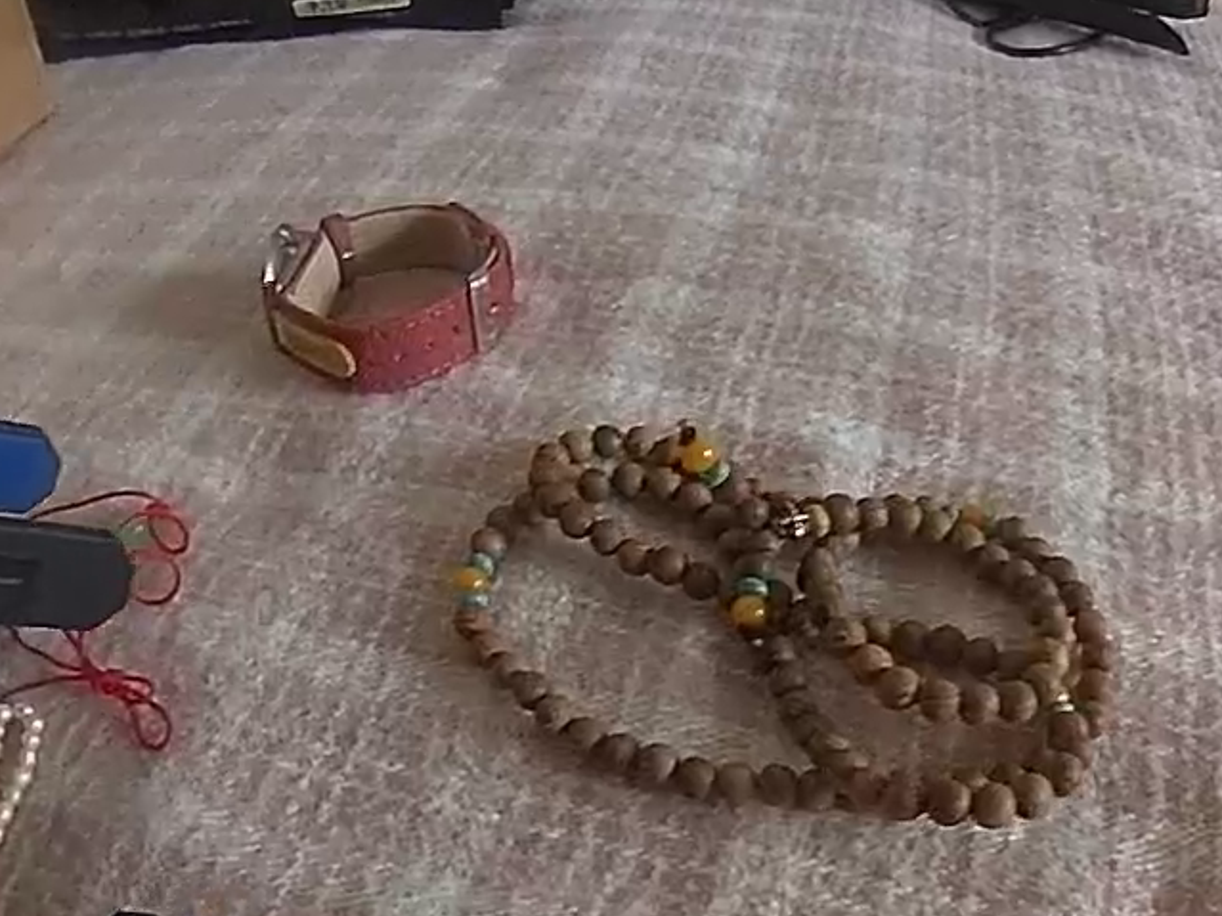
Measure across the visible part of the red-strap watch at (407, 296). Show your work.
Actual size ~ 5.7 cm
Opposite edges: (267, 315), (515, 283)
Apparent size = sqrt((515 - 267)**2 + (315 - 283)**2) = 250 px
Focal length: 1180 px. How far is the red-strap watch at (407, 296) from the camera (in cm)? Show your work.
Depth = focal length * actual size / apparent size = 1180 * 5.7 / 250 = 26.9 cm
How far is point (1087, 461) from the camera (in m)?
0.224
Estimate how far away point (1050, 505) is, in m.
0.218
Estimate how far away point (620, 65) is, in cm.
37.2
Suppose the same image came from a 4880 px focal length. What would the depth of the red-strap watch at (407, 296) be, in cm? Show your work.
Depth = focal length * actual size / apparent size = 4880 * 5.7 / 250 = 111.3 cm
